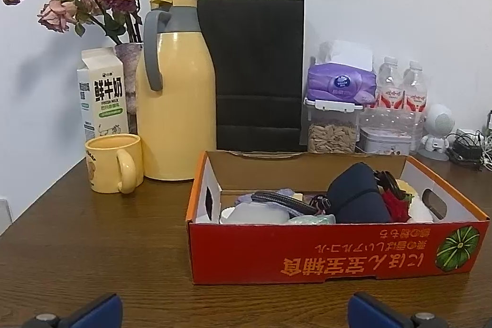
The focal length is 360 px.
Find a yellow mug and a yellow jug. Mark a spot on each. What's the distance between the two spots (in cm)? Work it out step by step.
Yellow mug: at (113, 157), depth ≈ 52.3 cm
Yellow jug: at (176, 97), depth ≈ 53.7 cm
Gap in the image plane ≈ 13.6 cm
Depth gap = 53.7 − 52.3 = 1.4 cm
Straight-line distance = √(gap in the image plane² + depth gap²) = √(13.6² + 1.4²) = 13.7 cm
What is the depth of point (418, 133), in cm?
75.4
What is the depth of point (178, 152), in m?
0.575
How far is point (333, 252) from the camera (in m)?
0.327
